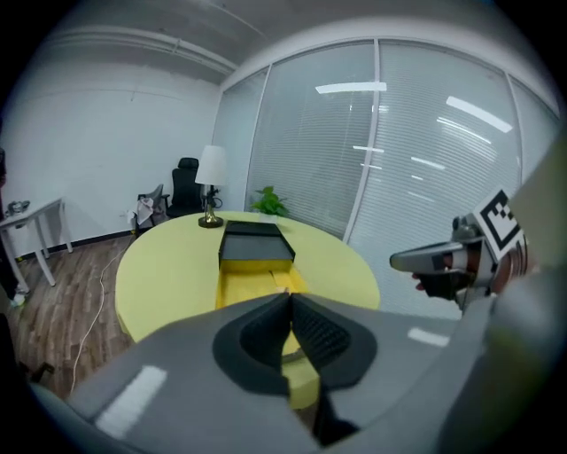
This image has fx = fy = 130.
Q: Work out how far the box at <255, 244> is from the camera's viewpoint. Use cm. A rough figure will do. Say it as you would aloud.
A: Forty-one centimetres
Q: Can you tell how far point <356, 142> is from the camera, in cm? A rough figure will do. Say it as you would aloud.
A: Seventy centimetres
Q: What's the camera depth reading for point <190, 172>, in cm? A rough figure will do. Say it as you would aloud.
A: One hundred seventy-one centimetres
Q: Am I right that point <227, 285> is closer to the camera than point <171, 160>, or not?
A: Yes
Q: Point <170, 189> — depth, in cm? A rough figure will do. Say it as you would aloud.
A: One hundred sixty-eight centimetres
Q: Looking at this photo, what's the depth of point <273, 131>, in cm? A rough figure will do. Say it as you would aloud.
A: One hundred six centimetres
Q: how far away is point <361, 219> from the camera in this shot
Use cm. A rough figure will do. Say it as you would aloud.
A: Seventy-eight centimetres
